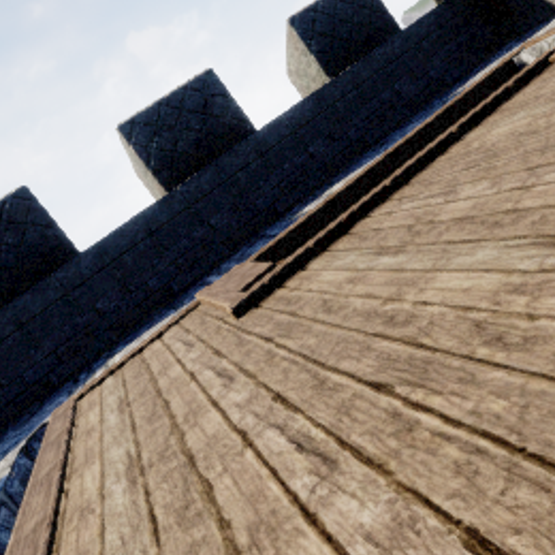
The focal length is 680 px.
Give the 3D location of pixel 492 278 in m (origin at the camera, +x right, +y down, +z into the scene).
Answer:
(0.72, 0.00, 2.22)

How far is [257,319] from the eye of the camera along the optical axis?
13.8 ft

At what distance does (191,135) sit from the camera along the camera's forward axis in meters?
8.37

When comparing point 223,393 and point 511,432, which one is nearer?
point 511,432

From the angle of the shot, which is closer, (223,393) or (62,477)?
(223,393)

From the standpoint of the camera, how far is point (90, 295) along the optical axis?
25.9 feet

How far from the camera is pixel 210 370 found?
3.89 metres

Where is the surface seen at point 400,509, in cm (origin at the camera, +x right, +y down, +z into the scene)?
(27, 48, 153)

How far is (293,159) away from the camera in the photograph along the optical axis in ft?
27.5

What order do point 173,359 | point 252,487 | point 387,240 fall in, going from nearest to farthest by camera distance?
1. point 252,487
2. point 387,240
3. point 173,359

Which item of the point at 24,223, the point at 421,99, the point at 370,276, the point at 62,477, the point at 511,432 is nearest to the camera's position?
the point at 511,432

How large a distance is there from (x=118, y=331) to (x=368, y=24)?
5.00m

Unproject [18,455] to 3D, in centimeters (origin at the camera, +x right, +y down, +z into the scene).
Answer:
(-189, 127, 583)

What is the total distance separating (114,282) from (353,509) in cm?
659

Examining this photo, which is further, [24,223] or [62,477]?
[24,223]

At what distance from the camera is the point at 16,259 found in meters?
8.00

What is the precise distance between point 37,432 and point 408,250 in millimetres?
4208

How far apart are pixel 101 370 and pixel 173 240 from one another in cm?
178

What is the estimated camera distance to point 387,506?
1.57 meters

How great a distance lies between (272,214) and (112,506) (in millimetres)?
5638

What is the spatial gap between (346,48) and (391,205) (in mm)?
5081

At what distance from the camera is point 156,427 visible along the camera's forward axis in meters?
3.59

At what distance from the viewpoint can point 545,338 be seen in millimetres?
1669
